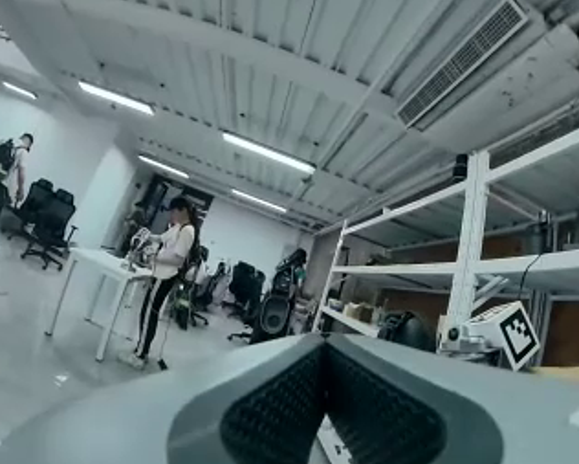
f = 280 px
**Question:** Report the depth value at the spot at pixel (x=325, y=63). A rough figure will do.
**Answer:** 210 centimeters

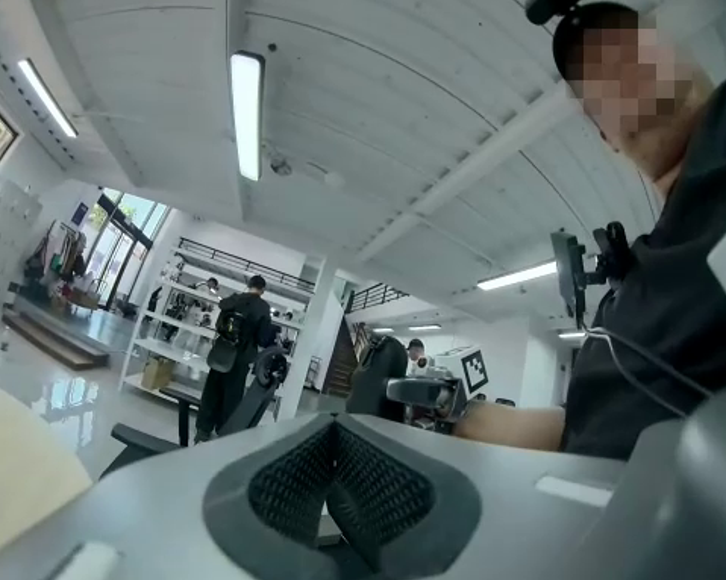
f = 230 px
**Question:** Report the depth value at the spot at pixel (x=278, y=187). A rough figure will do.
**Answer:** 258 centimeters

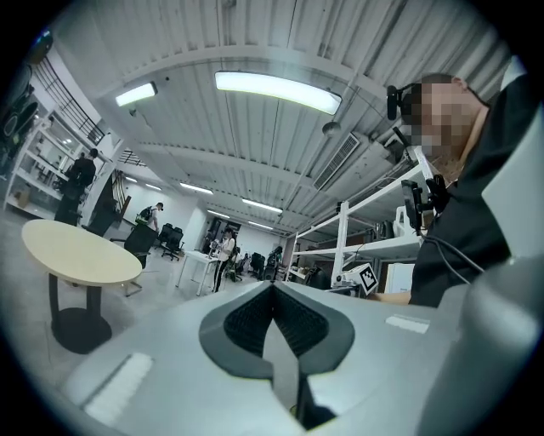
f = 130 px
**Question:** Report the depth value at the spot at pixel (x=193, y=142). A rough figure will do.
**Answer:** 237 centimeters

